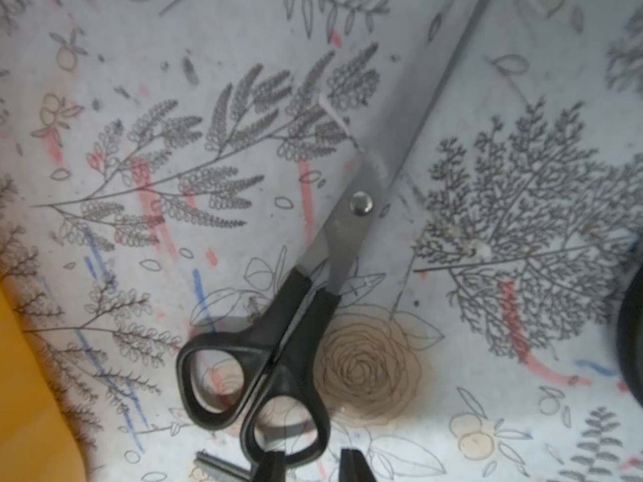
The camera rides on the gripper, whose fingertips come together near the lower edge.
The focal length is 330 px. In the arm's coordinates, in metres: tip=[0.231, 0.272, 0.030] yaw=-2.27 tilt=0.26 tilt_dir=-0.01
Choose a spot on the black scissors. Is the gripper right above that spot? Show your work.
Black scissors: at (274, 353)
Where the gripper would land: (321, 429)
Offset right in the picture ≈ -0.016 m
Offset up in the picture ≈ 0.025 m
Picture right, in the arm's axes = (cos(yaw), sin(yaw)) = (cos(-2.27), sin(-2.27)) = (-0.644, -0.765)
Picture up, in the arm's axes = (-sin(yaw), cos(yaw)) = (0.765, -0.644)
Move = offset right × picture right + offset up × picture up = -0.016 × (-0.644, -0.765) + 0.025 × (0.765, -0.644) = (0.029, -0.004) m
New position = tip + move = (0.231, 0.272) + (0.029, -0.004) = (0.260, 0.268) m
Distance to move = √(0.029² + (-0.004)²) = 0.029 m
Lined up (within 0.02 m)? 0.029 ≥ 0.02, so no
